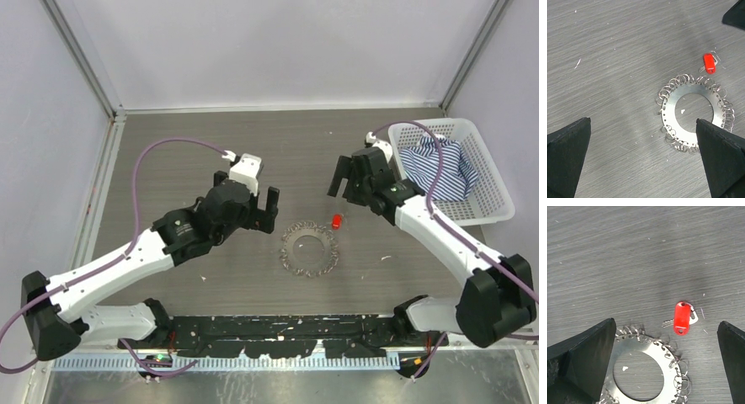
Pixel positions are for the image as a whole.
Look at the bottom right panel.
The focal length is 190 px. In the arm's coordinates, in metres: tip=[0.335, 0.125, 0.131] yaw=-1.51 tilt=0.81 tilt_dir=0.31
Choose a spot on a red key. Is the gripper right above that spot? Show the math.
Red key: at (666, 322)
Where the gripper would land: (687, 308)
Error right in the image ~ -0.029 m
Error up in the image ~ -0.022 m
Image right, in the arm's axes = (cos(yaw), sin(yaw)) = (cos(-1.51), sin(-1.51)) = (0.061, -0.998)
Image up, in the arm's axes = (-sin(yaw), cos(yaw)) = (0.998, 0.061)
Move = error right * image right + error up * image up = -0.029 * (0.061, -0.998) + (-0.022) * (0.998, 0.061) = (-0.024, 0.028) m
Target = tip + move = (0.335, 0.125) + (-0.024, 0.028) = (0.311, 0.153) m
Distance to move = sqrt((-0.024)**2 + 0.028**2) = 0.037 m
Lined up (within 0.02 m)? 0.037 >= 0.02, so no
